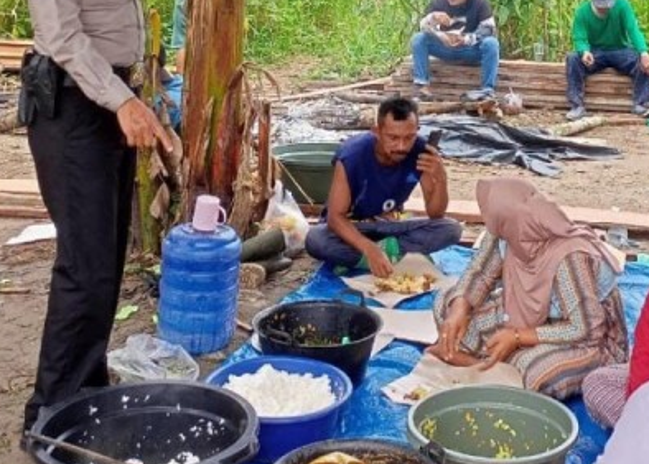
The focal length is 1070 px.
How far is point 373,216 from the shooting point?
5487 millimetres

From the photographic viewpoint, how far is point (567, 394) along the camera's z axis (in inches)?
150

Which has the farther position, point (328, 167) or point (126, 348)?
point (328, 167)

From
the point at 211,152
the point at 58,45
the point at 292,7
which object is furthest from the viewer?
the point at 292,7

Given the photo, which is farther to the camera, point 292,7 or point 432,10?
point 292,7

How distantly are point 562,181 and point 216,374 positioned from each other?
15.4 feet

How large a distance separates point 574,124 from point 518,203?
5880 millimetres

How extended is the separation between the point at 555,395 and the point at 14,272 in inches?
122

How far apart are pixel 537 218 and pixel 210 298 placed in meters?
1.45

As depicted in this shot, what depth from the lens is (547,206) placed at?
12.7ft

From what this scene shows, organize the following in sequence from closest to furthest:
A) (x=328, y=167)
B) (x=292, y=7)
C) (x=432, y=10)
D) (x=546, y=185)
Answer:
(x=328, y=167) → (x=546, y=185) → (x=432, y=10) → (x=292, y=7)

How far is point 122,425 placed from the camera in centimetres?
332

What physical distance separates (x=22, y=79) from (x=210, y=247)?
3.73ft

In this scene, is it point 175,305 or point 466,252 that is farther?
point 466,252

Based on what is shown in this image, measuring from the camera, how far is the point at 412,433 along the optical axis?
315cm

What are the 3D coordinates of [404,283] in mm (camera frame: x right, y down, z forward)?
(382, 248, 5086)

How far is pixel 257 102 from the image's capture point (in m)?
5.55

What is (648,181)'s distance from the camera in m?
7.73

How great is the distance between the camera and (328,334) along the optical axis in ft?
14.0

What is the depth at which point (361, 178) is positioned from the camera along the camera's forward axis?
17.4 ft

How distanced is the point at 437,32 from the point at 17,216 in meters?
4.97

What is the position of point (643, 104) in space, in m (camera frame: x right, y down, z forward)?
(3.04, -1.22, 9.95)

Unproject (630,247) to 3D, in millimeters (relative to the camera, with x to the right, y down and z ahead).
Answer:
(1698, 88, 5818)
